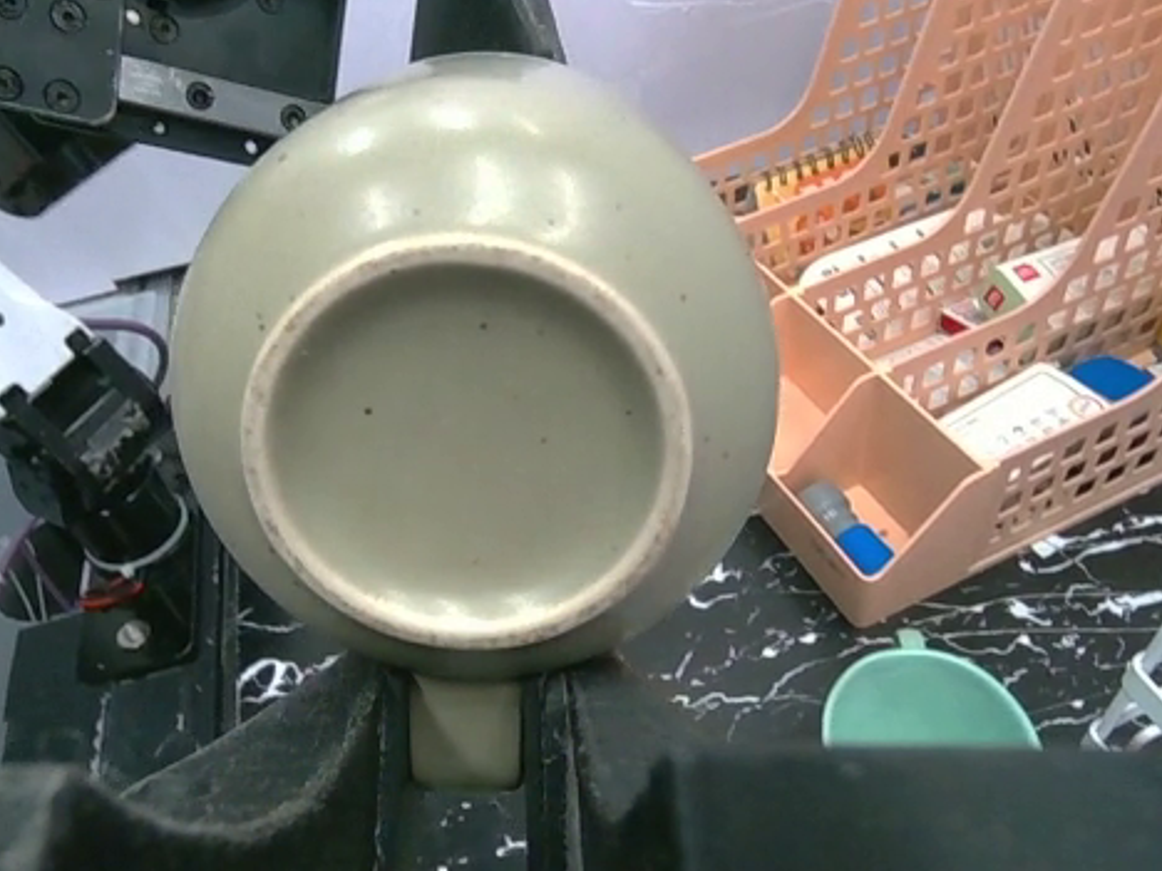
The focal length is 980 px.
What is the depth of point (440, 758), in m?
0.11
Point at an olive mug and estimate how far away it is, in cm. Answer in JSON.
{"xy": [475, 361], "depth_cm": 8.5}
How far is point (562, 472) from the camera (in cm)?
8.9
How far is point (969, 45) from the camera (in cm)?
60.2
